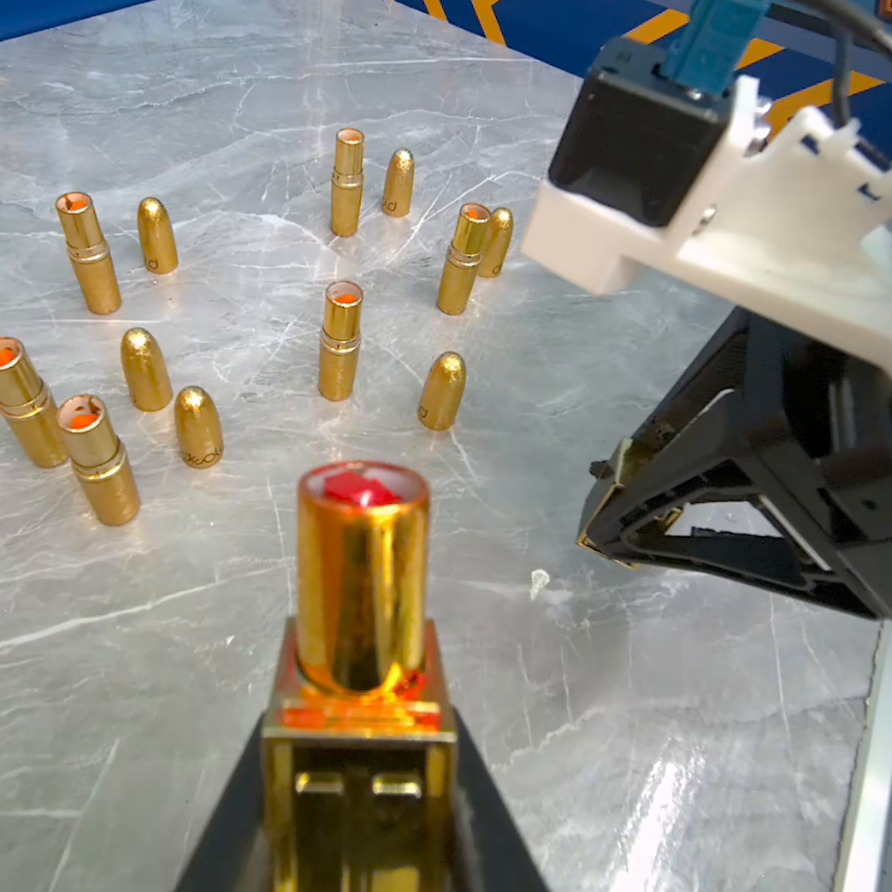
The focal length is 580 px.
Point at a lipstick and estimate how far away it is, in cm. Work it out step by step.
Location: (361, 581)
Edge pixels: (271, 697), (447, 697)
Apparent size = 447 − 271 = 176 px
Real size ≈ 2.2 cm
Depth = focal length × real size / apparent size = 580 × 2.2 / 176 = 7.2 cm
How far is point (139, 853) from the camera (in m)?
0.18
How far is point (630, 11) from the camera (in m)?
0.58
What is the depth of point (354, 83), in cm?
51.0
